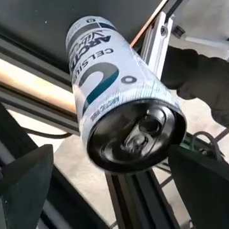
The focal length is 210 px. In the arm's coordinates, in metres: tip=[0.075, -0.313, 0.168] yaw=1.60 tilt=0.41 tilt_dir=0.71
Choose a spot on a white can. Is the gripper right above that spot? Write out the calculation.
White can: pixel (118, 108)
Going straight down, the gripper lands at: (109, 149)
Gap right in the picture ≈ 0.003 m
Gap up in the picture ≈ 0.026 m
Picture right, in the arm's axes = (cos(yaw), sin(yaw)) = (cos(1.60), sin(1.60)) = (-0.029, 1.000)
Picture up, in the arm's axes = (-sin(yaw), cos(yaw)) = (-1.000, -0.029)
Move = gap right × picture right + gap up × picture up = 0.003 × (-0.029, 1.000) + 0.026 × (-1.000, -0.029) = (-0.026, 0.002) m
Goal = tip + move = (0.075, -0.313) + (-0.026, 0.002) = (0.049, -0.311) m
Length of the move = √((-0.026)² + 0.002²) = 0.026 m
Lined up (within 0.02 m)? 0.026 ≥ 0.02, so no
